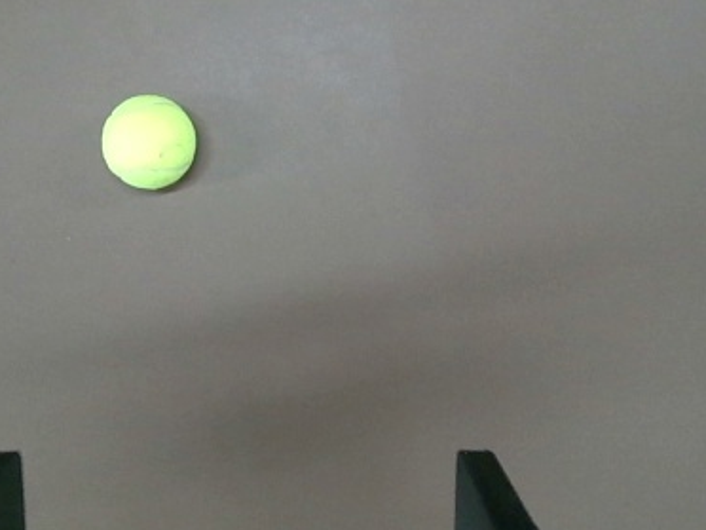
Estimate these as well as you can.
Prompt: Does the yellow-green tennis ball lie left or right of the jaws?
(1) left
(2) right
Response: (1) left

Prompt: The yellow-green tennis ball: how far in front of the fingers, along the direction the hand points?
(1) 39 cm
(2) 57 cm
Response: (1) 39 cm

